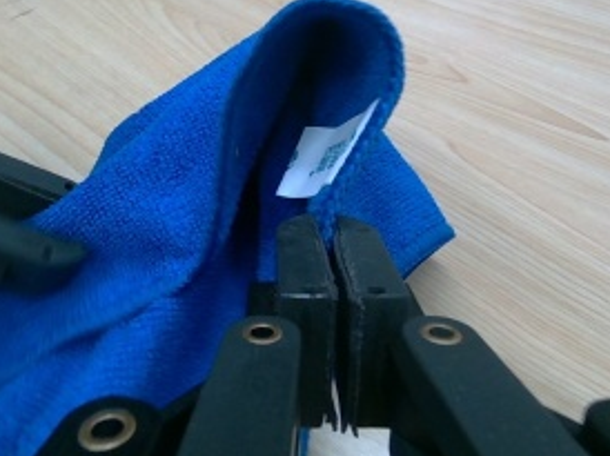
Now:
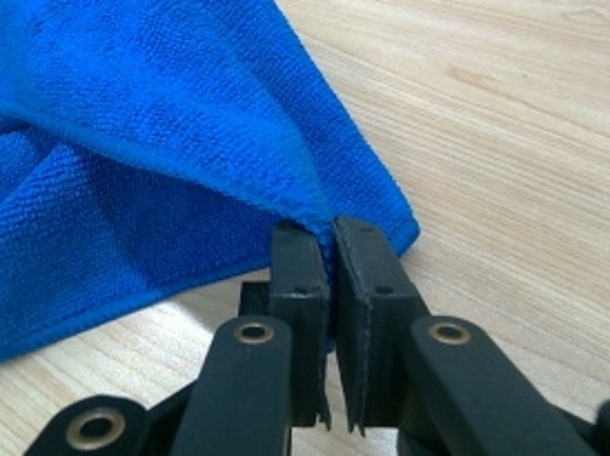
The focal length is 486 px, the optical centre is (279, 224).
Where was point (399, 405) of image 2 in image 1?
on the gripper
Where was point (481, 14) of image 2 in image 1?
out of view
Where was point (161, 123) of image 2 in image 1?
hidden
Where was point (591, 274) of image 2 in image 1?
out of view
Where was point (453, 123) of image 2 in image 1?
out of view
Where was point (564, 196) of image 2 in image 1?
out of view
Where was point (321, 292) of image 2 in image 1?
on the gripper
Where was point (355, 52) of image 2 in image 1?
[547, 207]
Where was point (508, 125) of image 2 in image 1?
out of view
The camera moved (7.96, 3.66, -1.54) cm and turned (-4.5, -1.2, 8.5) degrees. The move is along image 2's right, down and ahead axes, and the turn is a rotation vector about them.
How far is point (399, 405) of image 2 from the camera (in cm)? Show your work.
In image 1: it moves with the camera, so can't triangulate
Estimated depth ≈ 7.5 cm
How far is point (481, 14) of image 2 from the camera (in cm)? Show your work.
In image 1: out of view, so can't triangulate
Estimated depth ≈ 21.8 cm
